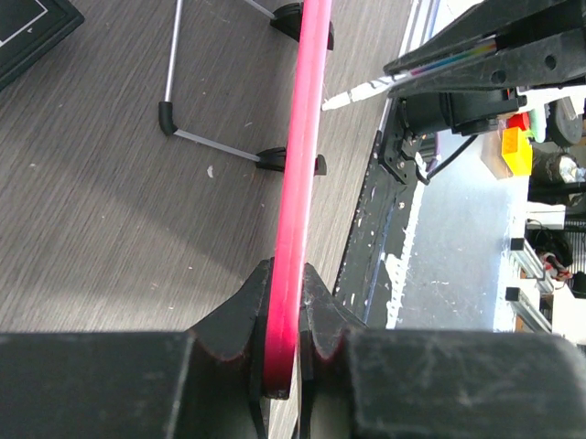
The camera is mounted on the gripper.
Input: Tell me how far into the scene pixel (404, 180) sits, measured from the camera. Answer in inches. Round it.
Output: 22 inches.
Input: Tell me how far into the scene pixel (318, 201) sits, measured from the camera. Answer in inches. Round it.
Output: 17 inches.
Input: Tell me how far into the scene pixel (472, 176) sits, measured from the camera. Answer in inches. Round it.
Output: 29 inches.
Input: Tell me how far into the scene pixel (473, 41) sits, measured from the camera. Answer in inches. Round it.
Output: 9 inches.
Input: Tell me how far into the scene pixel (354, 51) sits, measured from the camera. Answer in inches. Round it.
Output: 20 inches.
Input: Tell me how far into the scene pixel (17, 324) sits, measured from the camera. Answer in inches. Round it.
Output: 9 inches.
